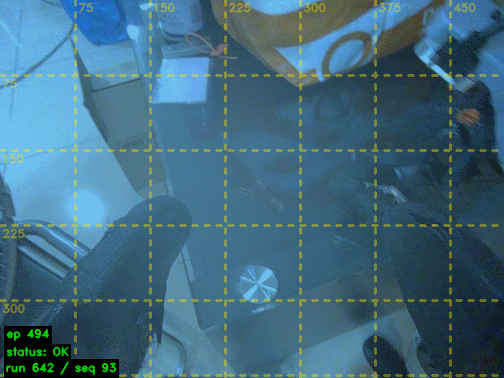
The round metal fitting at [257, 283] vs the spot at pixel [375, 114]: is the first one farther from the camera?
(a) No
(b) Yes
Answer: (a)
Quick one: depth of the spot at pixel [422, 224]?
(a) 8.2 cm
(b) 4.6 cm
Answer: (a)
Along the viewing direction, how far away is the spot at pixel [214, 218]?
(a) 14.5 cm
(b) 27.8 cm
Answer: (b)
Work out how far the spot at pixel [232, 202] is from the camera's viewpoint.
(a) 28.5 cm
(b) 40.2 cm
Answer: (a)
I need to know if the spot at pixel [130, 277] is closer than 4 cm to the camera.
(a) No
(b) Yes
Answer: (a)
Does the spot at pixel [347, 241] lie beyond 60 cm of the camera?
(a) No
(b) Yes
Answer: (a)
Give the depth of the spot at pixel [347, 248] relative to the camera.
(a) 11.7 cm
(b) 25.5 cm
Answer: (b)
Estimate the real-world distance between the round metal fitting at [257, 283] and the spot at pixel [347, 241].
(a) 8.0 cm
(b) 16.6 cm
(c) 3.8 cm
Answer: (a)
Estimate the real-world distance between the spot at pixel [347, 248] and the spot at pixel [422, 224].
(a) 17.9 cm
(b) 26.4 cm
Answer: (a)
